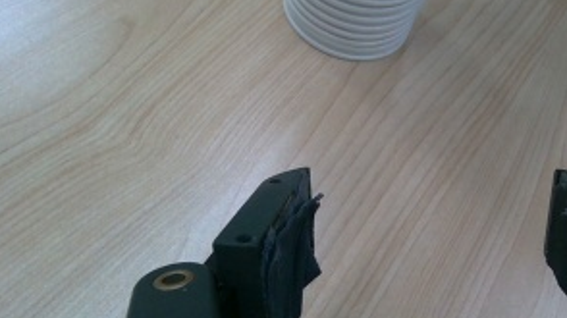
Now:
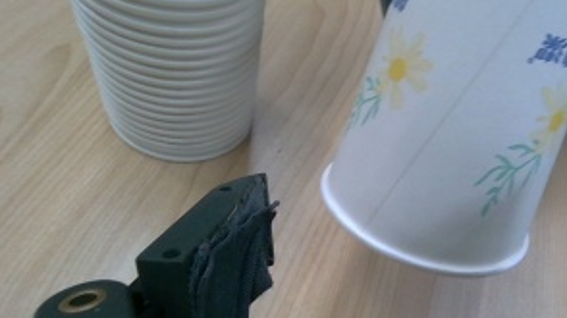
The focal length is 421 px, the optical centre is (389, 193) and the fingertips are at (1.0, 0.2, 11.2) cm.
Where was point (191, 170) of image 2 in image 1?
[348, 69]
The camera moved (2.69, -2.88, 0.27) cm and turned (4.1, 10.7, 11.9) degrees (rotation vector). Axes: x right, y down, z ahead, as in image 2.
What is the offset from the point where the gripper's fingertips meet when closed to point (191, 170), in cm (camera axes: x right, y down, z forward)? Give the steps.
Match in image 1: (348, 69)
Lens distortion: small
With the camera's turn undone = (348, 69) rotated by (-4.1, -10.7, -11.9) degrees = (246, 116)
Shift in x = 246 - 191 = 55 px
Pixels from centre = 246 - 389 = -143 px
Depth = (focal length · move right - pixels from centre · move ahead) / shift = (421 · 2.69 - (-143) · 0.27) / 55 = (1132.49 - (-38.61)) / 55 = 1171.1 / 55 = 21.3 cm
Right of the camera = (x - centre x) · depth / focal length = (191 - 389) · 21.3 / 421 = -10.0 cm
Down from the camera = (y - centre y) · depth / focal length = (170 - 193) · 21.3 / 421 = -1.2 cm
Offset = (right, down, depth) - fingertips = (-10.0, -1.2, 21.3) - (1.0, 0.2, 11.2) = (-11.0, -1.4, 10.1) cm
Between the fingers? no
